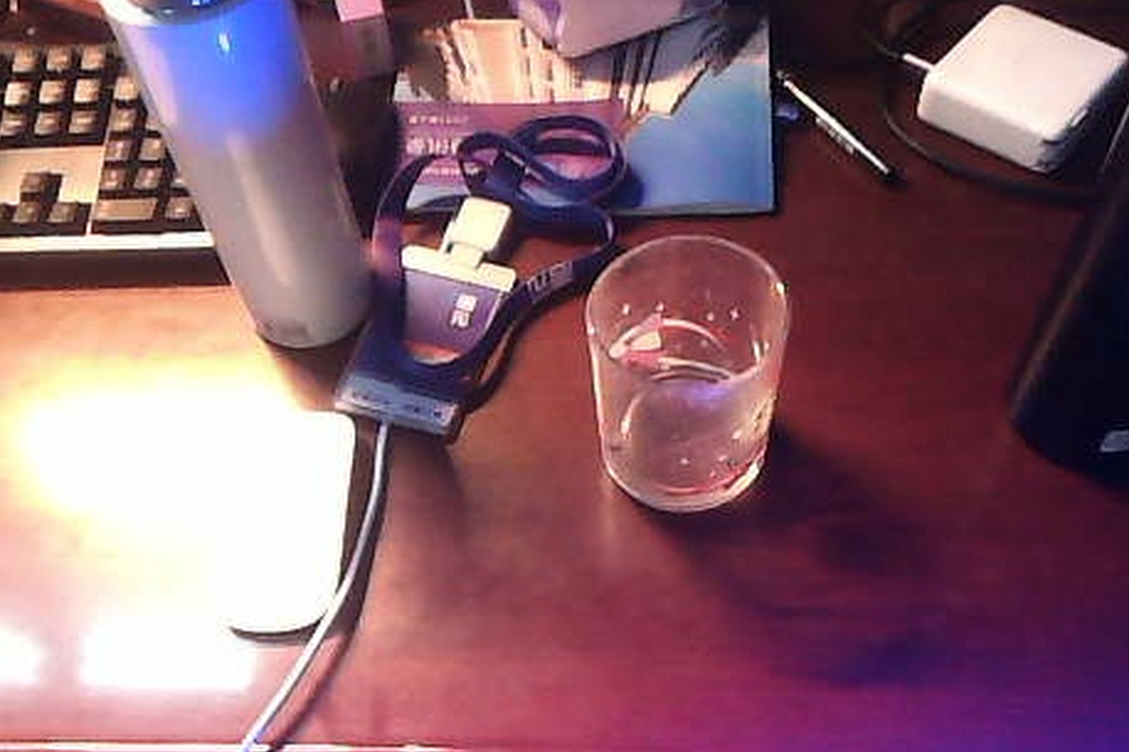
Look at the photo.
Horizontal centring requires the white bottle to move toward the right.
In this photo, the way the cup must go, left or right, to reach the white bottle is left.
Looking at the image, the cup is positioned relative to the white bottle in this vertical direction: down.
